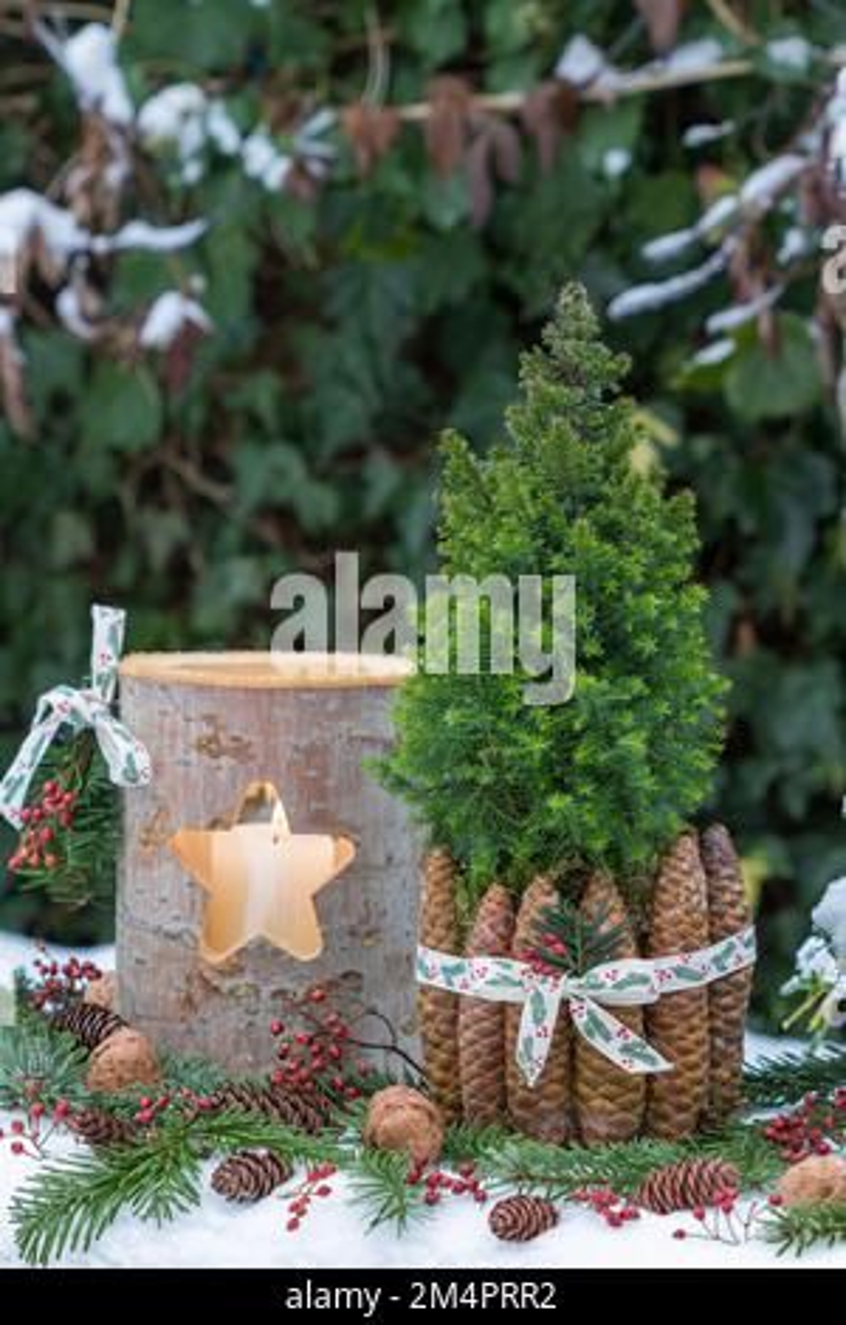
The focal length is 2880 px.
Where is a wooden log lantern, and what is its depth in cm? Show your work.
Location: (328, 844)
Edges: (258, 1067), (266, 655)
Size in pixels = √((266 − 258)² + (1067 − 655)²) = 412 px
True size ≈ 20.6 cm
Distance from the camera = focal length × true size ÷ size in pixels = 2880 × 20.6 ÷ 412 = 144.0 cm
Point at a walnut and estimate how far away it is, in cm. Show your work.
Location: (404, 1123)
Edges: (370, 1100), (441, 1145)
Size in pixels = √((441 − 370)² + (1145 − 1100)²) = 84 px
True size ≈ 3.8 cm
Distance from the camera = focal length × true size ÷ size in pixels = 2880 × 3.8 ÷ 84 = 130.3 cm
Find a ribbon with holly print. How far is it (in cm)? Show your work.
Location: (585, 996)
Edges: (418, 982), (754, 959)
Size in pixels = √((754 − 418)² + (982 − 959)²) = 337 px
True size ≈ 15.2 cm
Distance from the camera = focal length × true size ÷ size in pixels = 2880 × 15.2 ÷ 337 = 129.9 cm
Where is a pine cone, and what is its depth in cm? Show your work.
Location: (686, 1005)
Edges: (675, 1137), (683, 833)
Size in pixels = √((683 − 675)² + (1137 − 833)²) = 304 px
True size ≈ 14.0 cm
Distance from the camera = focal length × true size ÷ size in pixels = 2880 × 14.0 ÷ 304 = 132.6 cm
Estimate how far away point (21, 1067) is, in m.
1.431
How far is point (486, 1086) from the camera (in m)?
1.329
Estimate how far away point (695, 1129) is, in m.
1.350
